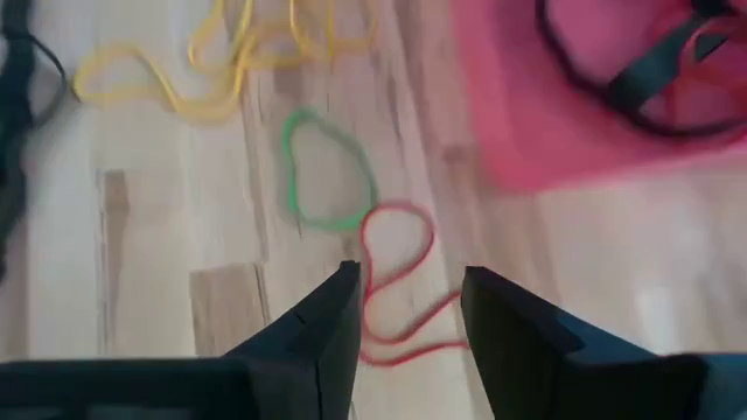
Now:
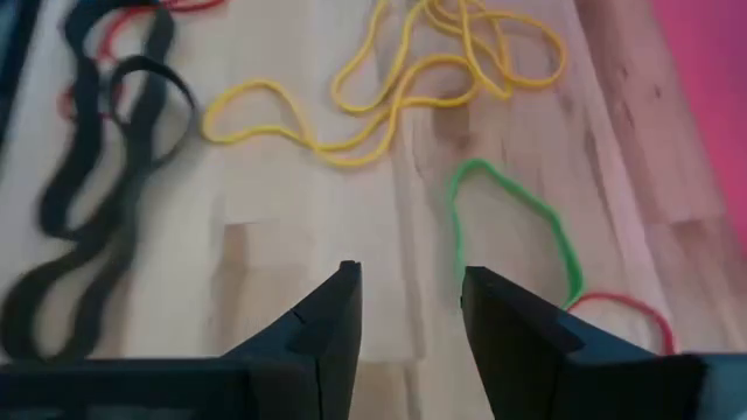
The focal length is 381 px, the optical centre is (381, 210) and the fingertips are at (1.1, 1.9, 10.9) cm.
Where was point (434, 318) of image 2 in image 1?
[276, 230]
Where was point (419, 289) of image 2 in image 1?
[264, 210]
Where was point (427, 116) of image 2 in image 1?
[269, 73]
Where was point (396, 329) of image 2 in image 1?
[246, 239]
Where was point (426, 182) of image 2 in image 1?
[269, 129]
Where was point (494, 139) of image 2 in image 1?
[321, 92]
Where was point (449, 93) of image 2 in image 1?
[287, 53]
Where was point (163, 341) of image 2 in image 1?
[65, 271]
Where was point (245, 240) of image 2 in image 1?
[125, 185]
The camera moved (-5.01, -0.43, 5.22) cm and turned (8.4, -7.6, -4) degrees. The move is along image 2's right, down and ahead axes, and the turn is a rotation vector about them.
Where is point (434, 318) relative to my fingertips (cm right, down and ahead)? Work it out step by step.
Same point in image 1: (276, 230)
Lens distortion: small
Corrected for the turn = (276, 230) rotated by (-8.4, 7.6, 4) degrees = (324, 280)
Disparity in x = 324 - 434 = -110 px
Pixels from centre = 324 - 381 = -57 px
Depth = (focal length × move right - pixels from centre × move ahead) / disparity = (381 × (-5.01) - (-57) × 5.22) / (-110) = (-1908.81 - (-297.54)) / (-110) = -1611.27 / (-110) = 14.6 cm
Right of the camera = (x - centre x) × depth / focal length = (434 - 381) × 14.6 / 381 = 2.0 cm
Down from the camera = (y - centre y) × depth / focal length = (318 - 210) × 14.6 / 381 = 4.1 cm
Offset = (right, down, depth) - fingertips = (2.0, 4.1, 14.6) - (1.1, 1.9, 10.9) = (0.9, 2.2, 3.7) cm
If I closed now, would that point be between the fingertips? no
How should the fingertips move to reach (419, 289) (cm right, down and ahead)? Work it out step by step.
Same point in image 1: (264, 210)
Lens distortion: small
Corrected for the turn = (264, 210) rotated by (-8.4, 7.6, 4) degrees = (315, 259)
Disparity in x = 315 - 419 = -104 px
Pixels from centre = 315 - 381 = -66 px
Depth = (focal length × move right - pixels from centre × move ahead) / disparity = (381 × (-5.01) - (-66) × 5.22) / (-104) = (-1908.81 - (-344.52)) / (-104) = -1564.29 / (-104) = 15.0 cm
Right of the camera = (x - centre x) × depth / focal length = (419 - 381) × 15.0 / 381 = 1.5 cm
Down from the camera = (y - centre y) × depth / focal length = (289 - 210) × 15.0 / 381 = 3.1 cm
Offset = (right, down, depth) - fingertips = (1.5, 3.1, 15.0) - (1.1, 1.9, 10.9) = (0.4, 1.2, 4.1) cm
If I closed now, would that point be between the fingertips? no
